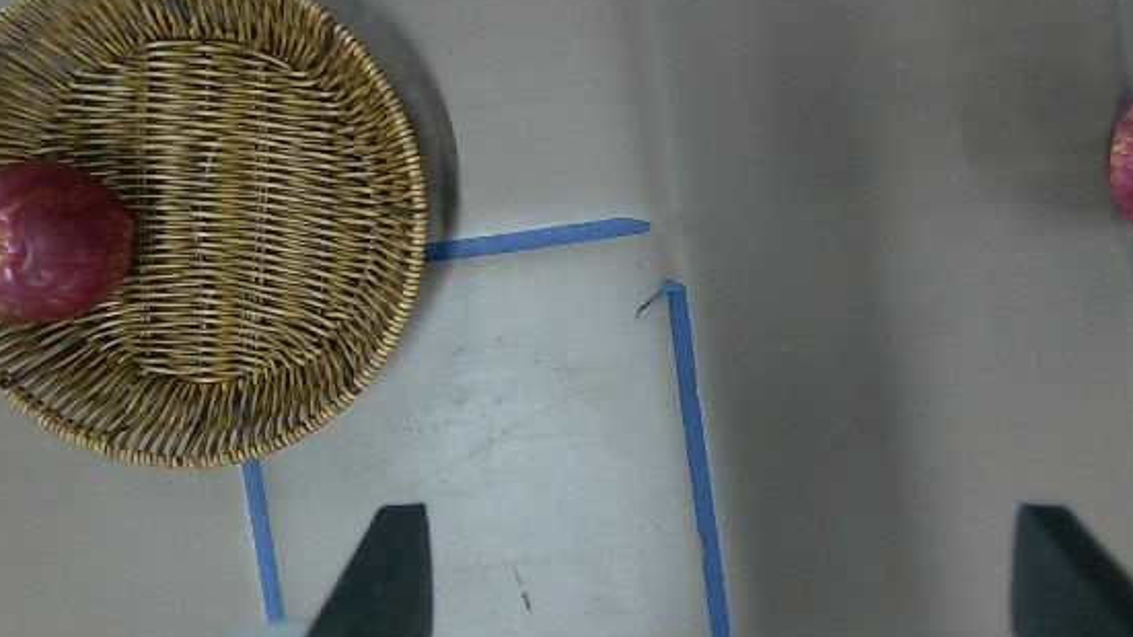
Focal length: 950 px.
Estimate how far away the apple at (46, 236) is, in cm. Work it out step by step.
Real size ≈ 7.8 cm
Opposite edges: (46, 161), (46, 321)
Apparent size = 321 - 161 = 160 px
Depth = focal length · real size / apparent size = 950 · 7.8 / 160 = 46.3 cm
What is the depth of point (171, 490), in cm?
50.5
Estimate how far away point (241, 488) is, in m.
0.50
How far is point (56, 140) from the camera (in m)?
0.49
